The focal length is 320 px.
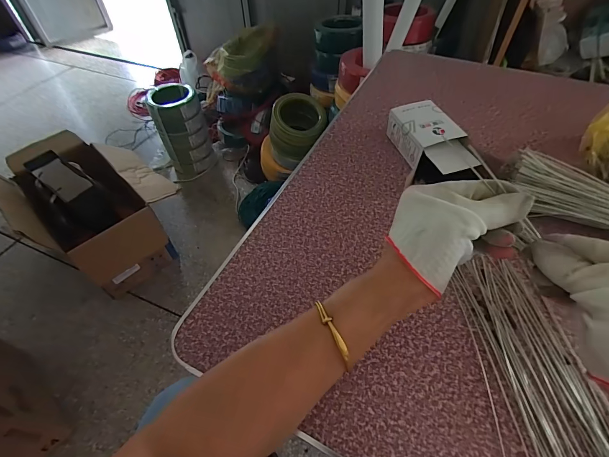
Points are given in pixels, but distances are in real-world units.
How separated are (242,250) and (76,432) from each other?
75.0cm

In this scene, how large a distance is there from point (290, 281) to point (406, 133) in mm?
280

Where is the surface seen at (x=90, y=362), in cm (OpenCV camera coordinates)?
(-61.0, 38.3, 90.2)

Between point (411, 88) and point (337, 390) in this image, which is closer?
point (337, 390)

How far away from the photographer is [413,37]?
98.0 cm

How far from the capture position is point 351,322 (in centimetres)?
24.7

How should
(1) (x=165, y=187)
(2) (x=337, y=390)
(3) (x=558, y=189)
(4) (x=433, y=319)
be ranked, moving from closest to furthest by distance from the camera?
(2) (x=337, y=390), (4) (x=433, y=319), (3) (x=558, y=189), (1) (x=165, y=187)

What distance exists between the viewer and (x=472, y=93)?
60.5cm

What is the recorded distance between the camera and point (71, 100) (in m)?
2.17

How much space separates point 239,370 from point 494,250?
0.23 m

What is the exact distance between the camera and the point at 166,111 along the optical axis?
123.2 centimetres

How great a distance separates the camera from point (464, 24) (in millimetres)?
1141

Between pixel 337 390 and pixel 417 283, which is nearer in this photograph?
pixel 417 283

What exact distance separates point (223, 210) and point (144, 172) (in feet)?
1.02

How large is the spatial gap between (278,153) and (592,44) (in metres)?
1.09

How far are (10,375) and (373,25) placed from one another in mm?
1127

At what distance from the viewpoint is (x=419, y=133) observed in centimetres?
45.6

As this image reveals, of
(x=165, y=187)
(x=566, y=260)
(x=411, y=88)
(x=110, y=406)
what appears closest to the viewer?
(x=566, y=260)

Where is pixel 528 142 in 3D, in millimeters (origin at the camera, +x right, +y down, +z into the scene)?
(361, -138, 508)

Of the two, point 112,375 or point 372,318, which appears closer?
point 372,318

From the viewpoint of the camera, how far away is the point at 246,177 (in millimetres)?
1394

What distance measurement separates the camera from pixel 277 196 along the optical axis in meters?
0.45

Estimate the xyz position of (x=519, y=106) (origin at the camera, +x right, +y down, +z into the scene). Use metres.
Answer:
(0.387, -0.219, 0.568)
